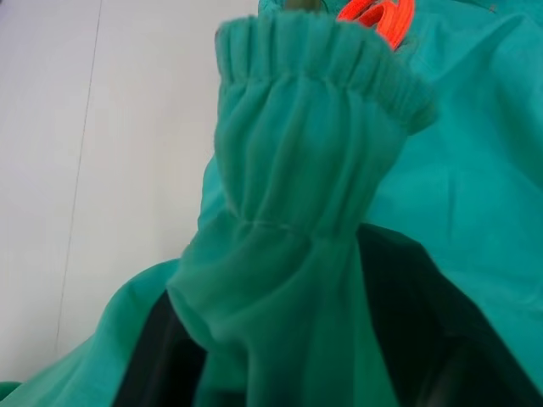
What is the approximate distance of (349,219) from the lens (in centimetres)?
6.8

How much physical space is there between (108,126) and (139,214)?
98 mm

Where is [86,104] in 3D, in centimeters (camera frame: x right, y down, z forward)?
(-17.3, -9.4, 30.6)

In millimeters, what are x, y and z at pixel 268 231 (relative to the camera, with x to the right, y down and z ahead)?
(-1, 5, 64)

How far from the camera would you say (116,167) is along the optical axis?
0.263 metres

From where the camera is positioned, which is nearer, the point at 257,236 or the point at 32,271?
the point at 257,236

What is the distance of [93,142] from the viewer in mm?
284

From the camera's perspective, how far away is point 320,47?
0.066 m

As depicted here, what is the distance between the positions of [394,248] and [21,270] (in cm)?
30.4

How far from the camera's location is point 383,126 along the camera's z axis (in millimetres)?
70

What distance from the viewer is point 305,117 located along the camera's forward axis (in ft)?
0.212

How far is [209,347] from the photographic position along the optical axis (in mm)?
62

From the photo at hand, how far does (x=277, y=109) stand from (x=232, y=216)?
2.3 centimetres

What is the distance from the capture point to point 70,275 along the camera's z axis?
24.4 cm

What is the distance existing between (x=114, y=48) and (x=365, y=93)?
330 mm

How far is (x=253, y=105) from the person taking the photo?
0.068 m

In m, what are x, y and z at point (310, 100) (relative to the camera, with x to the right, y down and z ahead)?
(0.008, -0.021, 0.066)

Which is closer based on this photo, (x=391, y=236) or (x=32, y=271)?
(x=391, y=236)

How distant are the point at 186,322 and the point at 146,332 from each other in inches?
0.44

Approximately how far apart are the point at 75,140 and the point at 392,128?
0.996ft
